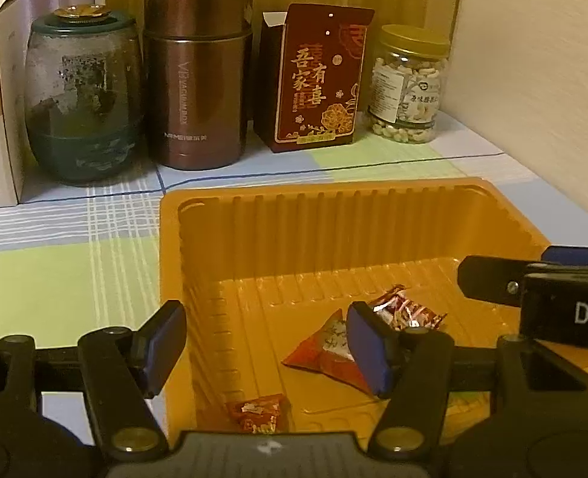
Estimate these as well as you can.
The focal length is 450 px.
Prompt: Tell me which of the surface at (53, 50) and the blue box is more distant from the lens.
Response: not in frame

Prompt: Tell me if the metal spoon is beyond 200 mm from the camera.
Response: not visible

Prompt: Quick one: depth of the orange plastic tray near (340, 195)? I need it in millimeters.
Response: 328

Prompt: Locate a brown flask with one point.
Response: (198, 72)

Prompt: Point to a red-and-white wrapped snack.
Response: (404, 308)

